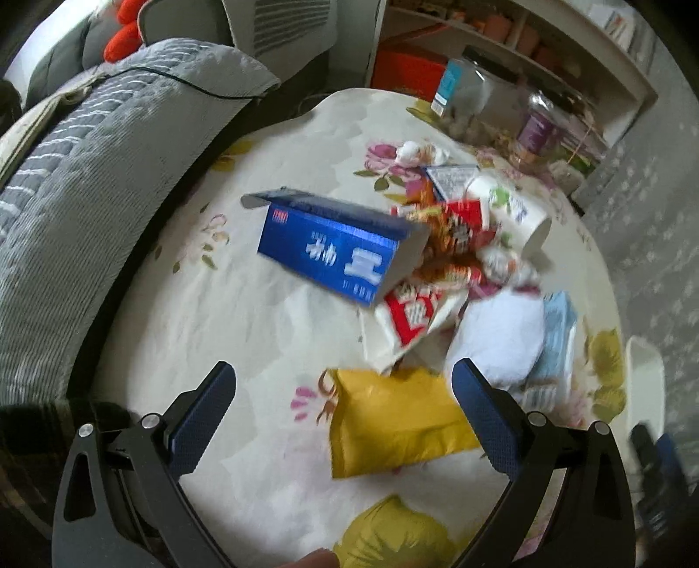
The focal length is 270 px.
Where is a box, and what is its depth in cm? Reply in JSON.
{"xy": [358, 251], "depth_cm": 16.2}
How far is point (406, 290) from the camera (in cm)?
17.6
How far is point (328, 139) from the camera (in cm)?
31.9
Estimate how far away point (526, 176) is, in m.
0.350
